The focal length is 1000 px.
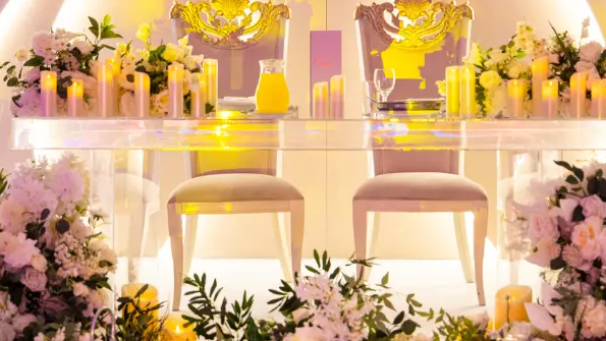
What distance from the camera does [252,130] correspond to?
104 inches

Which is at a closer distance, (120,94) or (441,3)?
(120,94)

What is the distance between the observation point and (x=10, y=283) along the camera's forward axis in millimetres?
2126

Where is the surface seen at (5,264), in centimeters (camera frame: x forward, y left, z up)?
(210, 61, -19)

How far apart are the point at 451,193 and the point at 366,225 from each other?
325mm

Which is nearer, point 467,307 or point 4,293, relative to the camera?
point 4,293

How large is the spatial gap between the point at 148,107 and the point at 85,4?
1.92 meters

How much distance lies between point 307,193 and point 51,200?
264 cm

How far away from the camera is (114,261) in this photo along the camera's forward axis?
2.31 meters

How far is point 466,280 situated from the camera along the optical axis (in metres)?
4.05

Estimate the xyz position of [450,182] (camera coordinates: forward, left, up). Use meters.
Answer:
(3.55, -0.53, -0.04)

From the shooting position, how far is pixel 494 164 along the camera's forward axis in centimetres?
471

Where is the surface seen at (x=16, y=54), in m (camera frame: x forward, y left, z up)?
(3.12, 0.89, 0.36)

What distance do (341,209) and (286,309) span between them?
276 centimetres

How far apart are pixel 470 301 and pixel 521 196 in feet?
1.96

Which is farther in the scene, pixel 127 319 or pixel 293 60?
pixel 293 60

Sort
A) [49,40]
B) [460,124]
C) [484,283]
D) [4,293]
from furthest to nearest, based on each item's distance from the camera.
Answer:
[484,283] > [49,40] > [460,124] > [4,293]

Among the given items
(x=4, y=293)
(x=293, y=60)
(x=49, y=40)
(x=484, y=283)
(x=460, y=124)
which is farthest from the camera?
(x=293, y=60)

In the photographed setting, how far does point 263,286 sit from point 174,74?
1.26m

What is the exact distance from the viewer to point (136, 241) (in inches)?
130

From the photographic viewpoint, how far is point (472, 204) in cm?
351

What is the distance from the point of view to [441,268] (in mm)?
4498

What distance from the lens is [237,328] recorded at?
6.70ft
